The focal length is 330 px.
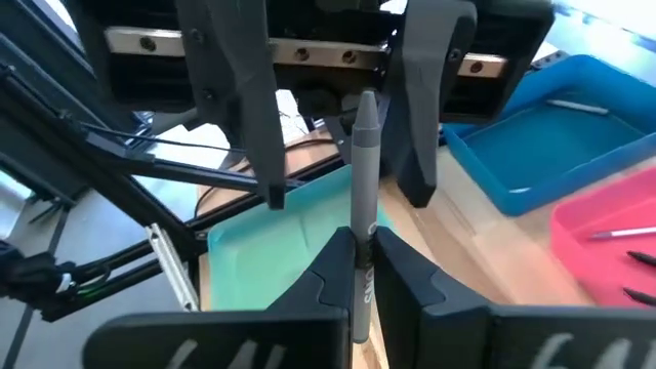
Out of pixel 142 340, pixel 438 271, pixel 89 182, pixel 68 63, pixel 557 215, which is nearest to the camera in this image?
pixel 142 340

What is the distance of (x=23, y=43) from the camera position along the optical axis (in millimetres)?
2057

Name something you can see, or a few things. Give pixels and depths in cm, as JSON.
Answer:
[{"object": "grey pen", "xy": [361, 154], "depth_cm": 9.4}]

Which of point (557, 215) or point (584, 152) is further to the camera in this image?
point (584, 152)

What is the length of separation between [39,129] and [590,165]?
650 mm

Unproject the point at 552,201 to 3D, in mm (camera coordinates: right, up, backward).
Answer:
(299, -22, -452)

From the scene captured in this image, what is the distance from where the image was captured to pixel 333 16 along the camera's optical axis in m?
0.124

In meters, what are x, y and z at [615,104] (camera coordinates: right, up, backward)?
(0.425, 0.123, -0.498)

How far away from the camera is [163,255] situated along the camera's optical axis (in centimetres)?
49.6

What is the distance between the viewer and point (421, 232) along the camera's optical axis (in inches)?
18.89

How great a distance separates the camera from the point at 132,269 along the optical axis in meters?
0.569

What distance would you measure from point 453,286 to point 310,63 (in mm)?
103

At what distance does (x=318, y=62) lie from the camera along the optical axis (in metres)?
0.134

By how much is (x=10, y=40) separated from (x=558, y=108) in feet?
9.427

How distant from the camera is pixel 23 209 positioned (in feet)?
8.237

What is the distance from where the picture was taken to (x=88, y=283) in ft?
1.921

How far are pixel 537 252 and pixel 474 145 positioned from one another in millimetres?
205

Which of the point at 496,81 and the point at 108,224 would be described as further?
the point at 108,224
